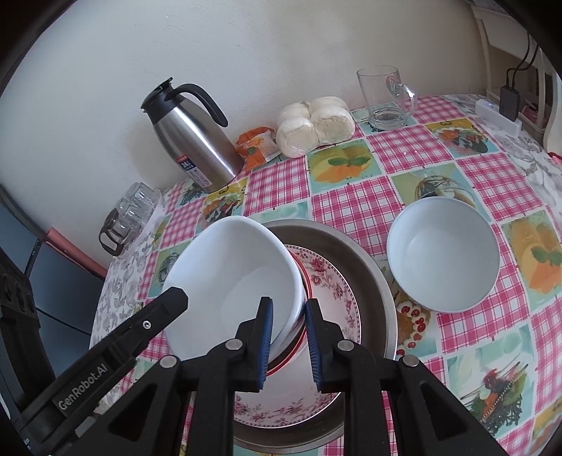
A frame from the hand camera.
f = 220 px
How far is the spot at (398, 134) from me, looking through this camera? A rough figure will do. In camera coordinates, the spot at (398, 134) has a depth of 32 centimetres.
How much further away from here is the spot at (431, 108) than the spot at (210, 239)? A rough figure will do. Relative to the camera, the spot at (431, 108) is deeper than the spot at (210, 239) by 15 centimetres.
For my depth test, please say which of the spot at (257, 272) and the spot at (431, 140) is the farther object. Of the spot at (257, 272) and the spot at (431, 140), the one farther from the camera is the spot at (431, 140).
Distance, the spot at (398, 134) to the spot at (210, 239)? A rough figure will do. The spot at (398, 134) and the spot at (210, 239) sit about 37 centimetres from each other.
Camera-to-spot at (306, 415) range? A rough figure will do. Seen from the camera, the spot at (306, 415) lies at a depth of 13 centimetres.
